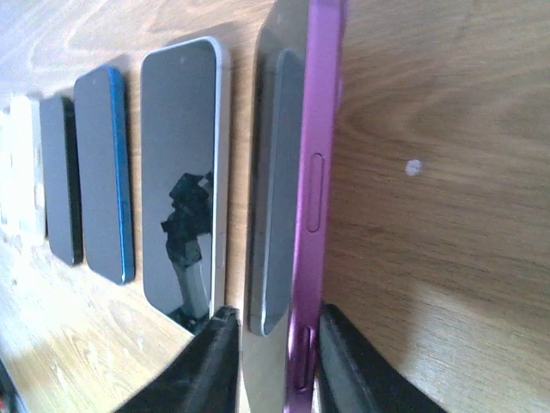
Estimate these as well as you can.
**I want the depth gap: how far behind the spot at pixel column 376, row 99 is the spot at pixel column 136, row 211? A rough figure will do. Reply in plain English.**
Just about 0.11 metres.

**I want the depth gap: how far behind the spot at pixel column 534, row 59 is the spot at pixel column 256, row 139? A rough figure will do. Reply in plain English.**
Just about 0.05 metres.

**I want the depth gap: how far behind the spot at pixel column 532, row 126 is the spot at pixel column 173, row 75? A rough figure will do. Reply in plain English.**
Just about 0.08 metres.

**how far is the spot at pixel column 532, row 126 from the spot at pixel column 173, row 75 in real life
A rough figure will do. Reply in plain English.**
Best guess: 0.15 metres.

